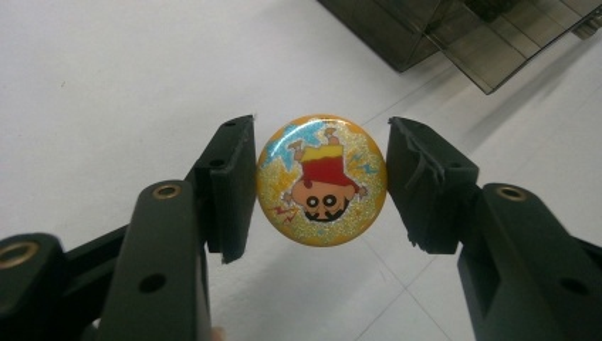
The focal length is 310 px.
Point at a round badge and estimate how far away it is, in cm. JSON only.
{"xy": [320, 166], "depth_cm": 9.2}
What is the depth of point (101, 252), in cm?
6.9
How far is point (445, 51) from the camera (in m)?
0.209
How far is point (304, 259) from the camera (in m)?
0.167
